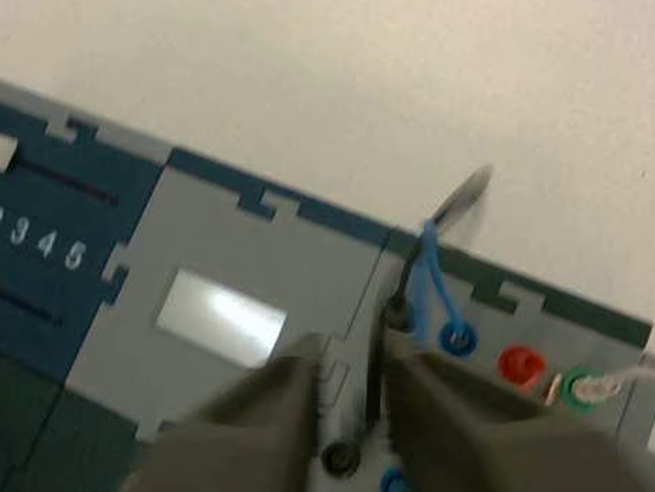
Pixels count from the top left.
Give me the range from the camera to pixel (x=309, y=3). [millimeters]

356 millimeters

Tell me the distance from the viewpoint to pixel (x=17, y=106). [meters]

0.269 meters

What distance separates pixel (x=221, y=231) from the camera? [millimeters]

242 millimeters

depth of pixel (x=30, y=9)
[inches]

15.3 inches

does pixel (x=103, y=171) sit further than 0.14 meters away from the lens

Yes

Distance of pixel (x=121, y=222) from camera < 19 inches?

Yes

